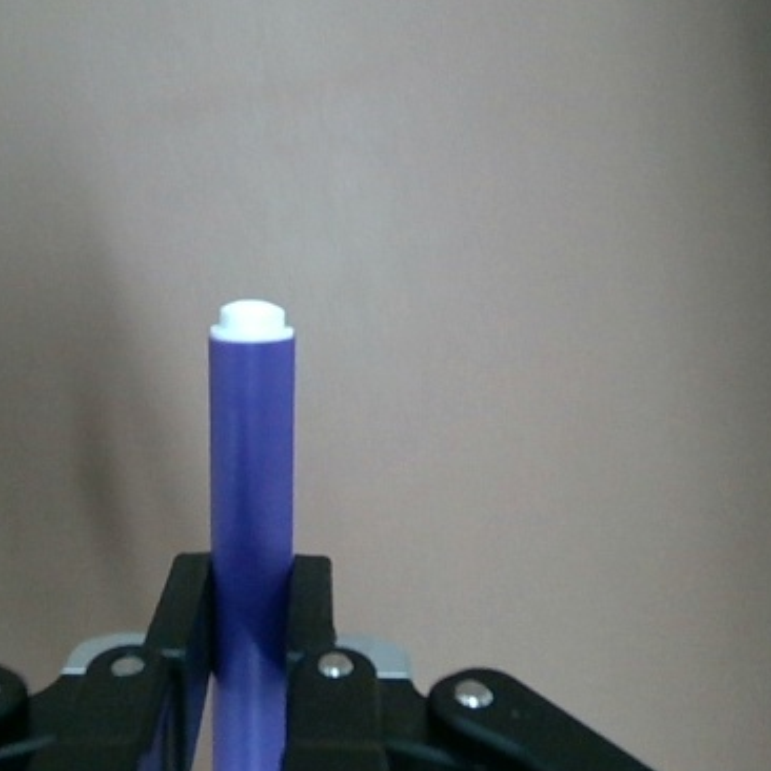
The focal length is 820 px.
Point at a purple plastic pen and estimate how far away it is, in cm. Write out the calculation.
Pixel: (249, 340)
Endpoints: (211, 546), (291, 546)
Apparent span = 291 - 211 = 80 px
True span ≈ 1.5 cm
Distance from the camera = focal length * true span / apparent span = 820 * 1.5 / 80 = 15.4 cm
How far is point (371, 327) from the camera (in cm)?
40.5
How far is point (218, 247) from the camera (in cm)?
39.2
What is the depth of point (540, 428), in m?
0.421
